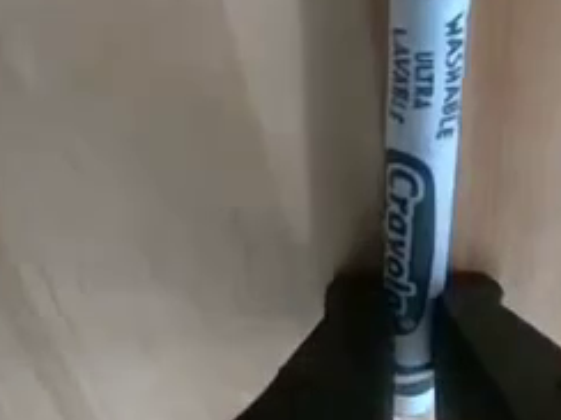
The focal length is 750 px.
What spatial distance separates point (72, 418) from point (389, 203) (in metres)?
0.059

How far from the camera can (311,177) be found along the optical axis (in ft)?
0.275

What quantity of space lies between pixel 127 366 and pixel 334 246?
3.5 centimetres

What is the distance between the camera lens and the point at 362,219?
0.087 meters

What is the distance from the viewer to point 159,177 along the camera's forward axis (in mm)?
84

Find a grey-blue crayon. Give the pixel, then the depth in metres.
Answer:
(419, 65), 0.071 metres

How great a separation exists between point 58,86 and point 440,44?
3.9 centimetres

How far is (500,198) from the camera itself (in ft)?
0.278

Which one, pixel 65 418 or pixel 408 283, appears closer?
pixel 408 283

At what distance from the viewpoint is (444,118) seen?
2.93 inches

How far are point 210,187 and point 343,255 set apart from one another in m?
0.019

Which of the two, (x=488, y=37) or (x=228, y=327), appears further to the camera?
(x=228, y=327)

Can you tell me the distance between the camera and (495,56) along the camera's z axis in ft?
0.243

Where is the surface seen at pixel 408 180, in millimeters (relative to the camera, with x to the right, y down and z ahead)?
(14, -3, 78)

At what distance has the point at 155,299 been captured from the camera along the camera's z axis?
0.096m

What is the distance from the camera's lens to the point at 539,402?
0.066m

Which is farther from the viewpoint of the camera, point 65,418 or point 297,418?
point 65,418

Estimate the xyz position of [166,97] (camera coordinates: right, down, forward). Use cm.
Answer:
(-1.2, -1.2, 7.8)
